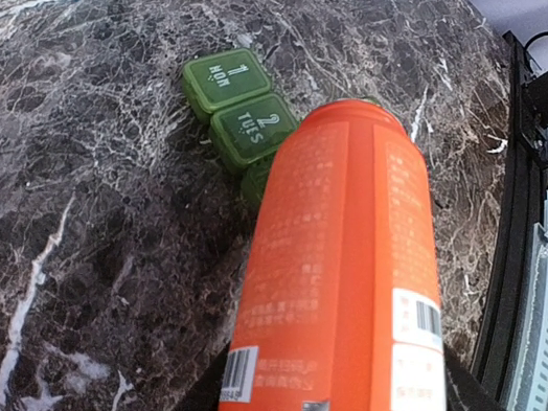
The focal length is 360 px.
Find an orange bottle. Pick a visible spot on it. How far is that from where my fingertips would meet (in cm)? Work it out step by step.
Where the fingertips would meet: pixel (334, 354), depth ≈ 9.2 cm
Orange bottle: pixel (338, 330), depth ≈ 5.9 cm
Forward = object depth - fingertip depth = 5.9 - 9.2 = -3.3 cm
Right of the fingertips ≈ 0.0 cm
Down from the fingertips ≈ -2.5 cm
Total distance = sqrt(forward^2 + right^2 + down^2) = sqrt((-3.3)^2 + 0.0^2 + (-2.5)^2) = 4.1 cm
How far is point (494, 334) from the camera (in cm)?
22.6
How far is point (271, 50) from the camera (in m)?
0.219
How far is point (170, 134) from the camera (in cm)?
16.1
